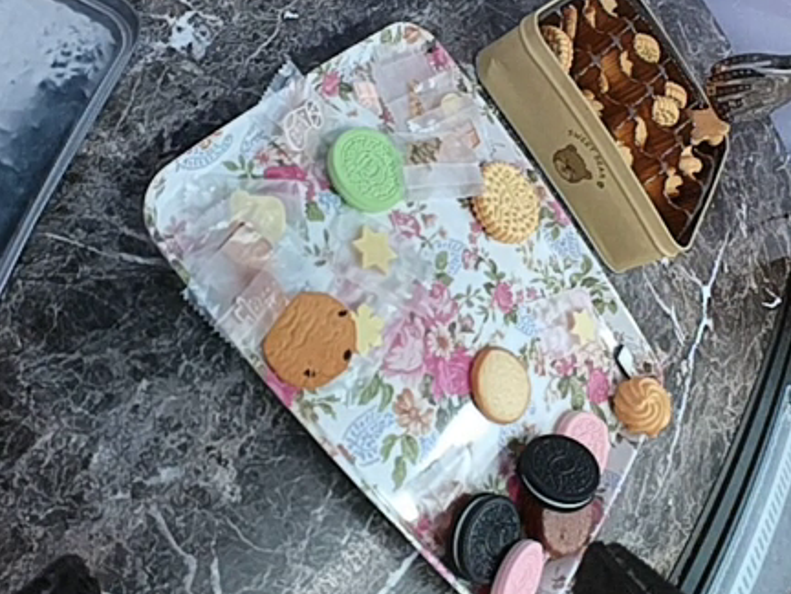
**Question:** How wide must the gripper open to fit around the tan cookie @ column 310, row 347, in centimeters?
**Answer:** 4.2

**Question:** Tell me which of the tan cookie @ column 310, row 347 and the green cookie @ column 363, row 158 is more distant from the lens.
**Answer:** green cookie

**Question:** In this picture, how far from the camera is the flowery tray @ column 400, row 424, in centimeters?
**Answer:** 28.8

